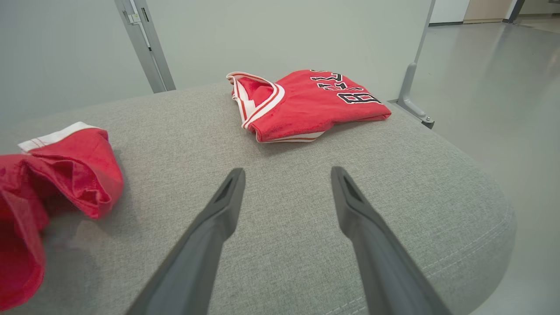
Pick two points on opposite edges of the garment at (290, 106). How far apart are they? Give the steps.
Actual size ≈ 21.1 cm
Opposite edges: (239, 108), (381, 103)
Apparent size = √((381 − 239)² + (108 − 103)²) = 142 px
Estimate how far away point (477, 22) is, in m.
3.043
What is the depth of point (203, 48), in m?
0.639
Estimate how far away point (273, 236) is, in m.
0.192
